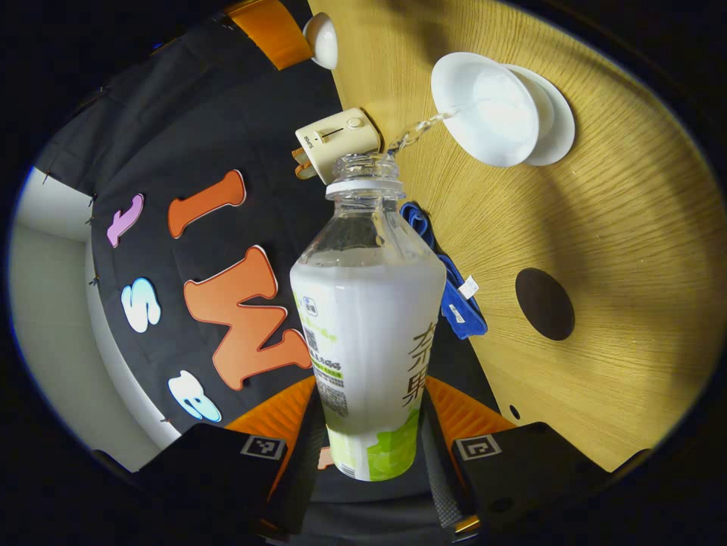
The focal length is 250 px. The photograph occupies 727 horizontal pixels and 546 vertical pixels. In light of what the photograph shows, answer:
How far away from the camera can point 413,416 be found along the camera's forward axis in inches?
3.82

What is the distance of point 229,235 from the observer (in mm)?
579

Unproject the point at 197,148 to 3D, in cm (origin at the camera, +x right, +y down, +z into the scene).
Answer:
(-46.7, -39.8, 47.1)

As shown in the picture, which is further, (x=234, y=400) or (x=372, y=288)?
(x=234, y=400)

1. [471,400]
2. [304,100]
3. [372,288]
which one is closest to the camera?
[372,288]

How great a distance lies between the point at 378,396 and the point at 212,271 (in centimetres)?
68.1

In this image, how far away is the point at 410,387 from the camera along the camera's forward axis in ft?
0.291

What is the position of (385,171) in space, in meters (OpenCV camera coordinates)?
(0.008, -0.043, 0.083)

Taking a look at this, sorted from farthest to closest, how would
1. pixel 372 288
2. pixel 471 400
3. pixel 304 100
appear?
pixel 304 100
pixel 471 400
pixel 372 288

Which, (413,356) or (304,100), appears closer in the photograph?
(413,356)

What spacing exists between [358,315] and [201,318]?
0.704 metres

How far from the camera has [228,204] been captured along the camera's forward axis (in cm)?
54.7

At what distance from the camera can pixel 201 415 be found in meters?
0.520

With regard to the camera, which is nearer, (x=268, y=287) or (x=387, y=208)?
(x=387, y=208)

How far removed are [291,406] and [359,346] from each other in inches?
2.33

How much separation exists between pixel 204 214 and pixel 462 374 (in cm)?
85.1

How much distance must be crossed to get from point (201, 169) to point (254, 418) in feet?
2.300

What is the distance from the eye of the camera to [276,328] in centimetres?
58.0

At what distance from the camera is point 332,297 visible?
7.3cm

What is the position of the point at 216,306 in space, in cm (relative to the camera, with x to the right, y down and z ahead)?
(-41.6, 10.5, 58.6)

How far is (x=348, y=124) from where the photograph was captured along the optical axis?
392 mm

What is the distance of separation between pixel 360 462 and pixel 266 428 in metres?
0.064

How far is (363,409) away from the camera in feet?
0.286
